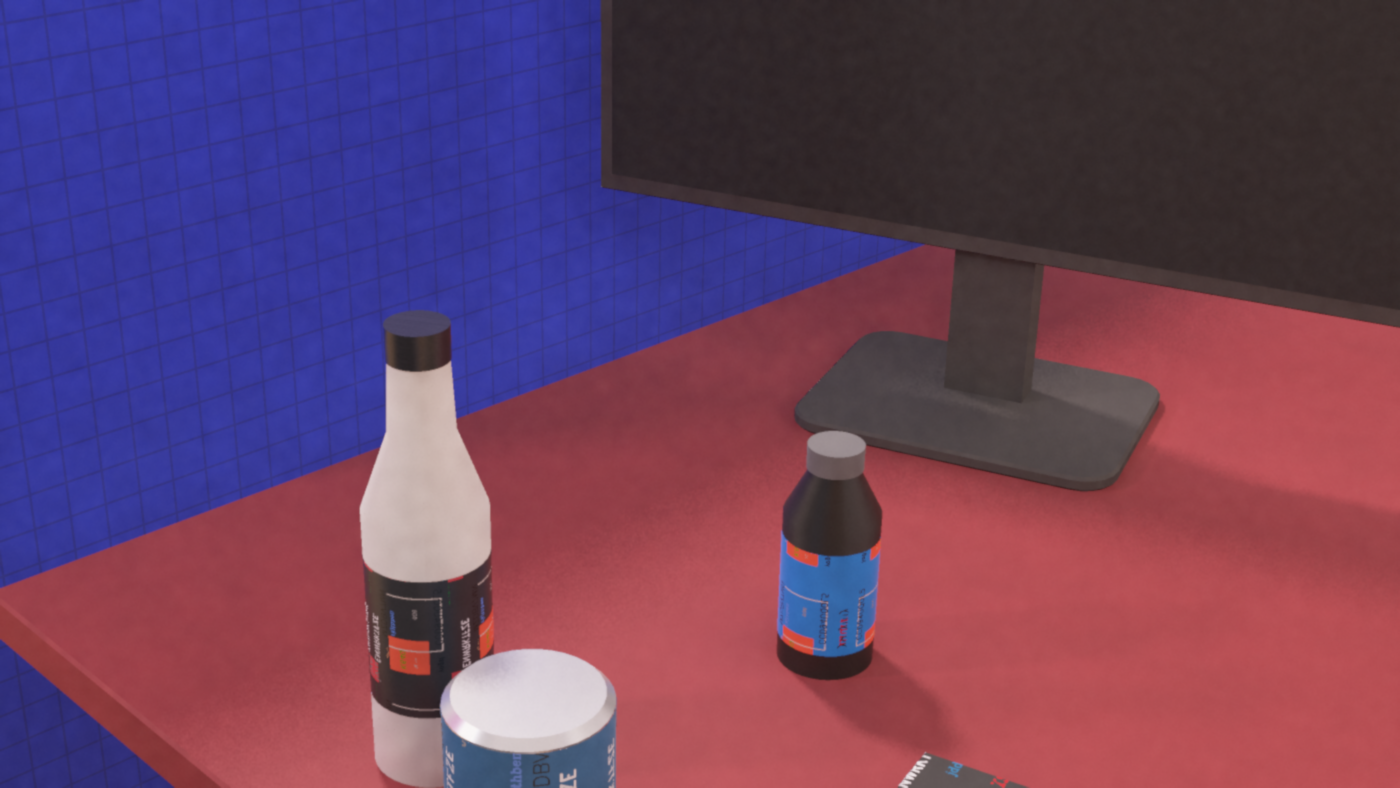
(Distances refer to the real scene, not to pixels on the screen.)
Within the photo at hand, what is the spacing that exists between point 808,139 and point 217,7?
0.389 metres

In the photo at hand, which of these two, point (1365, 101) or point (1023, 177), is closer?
point (1365, 101)

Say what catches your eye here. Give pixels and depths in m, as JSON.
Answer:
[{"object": "monitor", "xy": [1027, 179], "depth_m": 1.245}]

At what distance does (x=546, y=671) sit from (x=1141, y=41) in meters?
0.584

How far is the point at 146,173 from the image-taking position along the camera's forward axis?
1192 millimetres

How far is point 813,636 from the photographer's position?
1.020m

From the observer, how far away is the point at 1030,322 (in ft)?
4.252

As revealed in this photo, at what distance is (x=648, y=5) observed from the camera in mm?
1310

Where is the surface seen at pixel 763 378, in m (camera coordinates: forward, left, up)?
(1.370, -0.045, 0.011)

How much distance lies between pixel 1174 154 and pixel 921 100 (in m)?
0.165

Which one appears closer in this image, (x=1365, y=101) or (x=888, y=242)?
(x=1365, y=101)

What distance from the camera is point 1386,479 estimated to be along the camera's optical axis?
4.106 feet

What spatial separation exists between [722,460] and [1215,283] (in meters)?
0.330

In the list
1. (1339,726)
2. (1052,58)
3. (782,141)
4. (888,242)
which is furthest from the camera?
(888,242)

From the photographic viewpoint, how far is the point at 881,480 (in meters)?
1.235

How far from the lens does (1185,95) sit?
1.182 m

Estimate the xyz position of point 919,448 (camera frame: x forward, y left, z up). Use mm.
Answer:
(1261, -142, -35)

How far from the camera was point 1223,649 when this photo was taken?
106.5 centimetres
